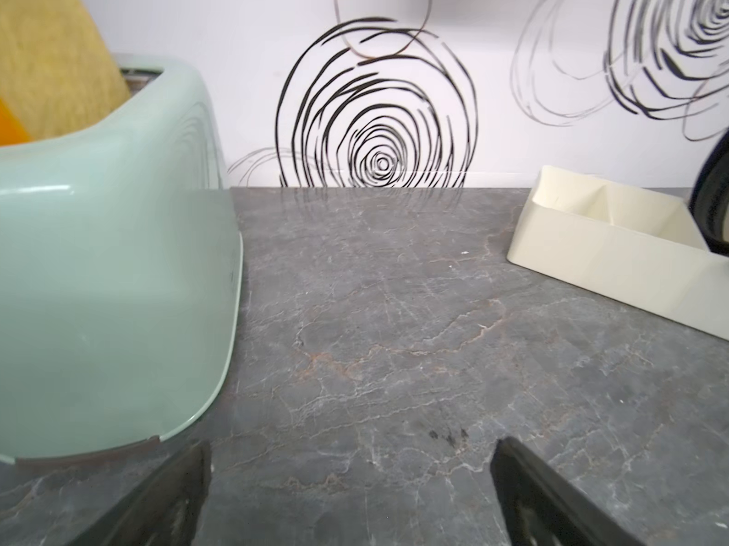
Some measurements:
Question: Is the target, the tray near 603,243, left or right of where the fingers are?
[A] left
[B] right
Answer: [B]

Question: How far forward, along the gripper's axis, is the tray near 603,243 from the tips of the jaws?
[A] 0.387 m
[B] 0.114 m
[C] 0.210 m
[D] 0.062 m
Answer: [C]

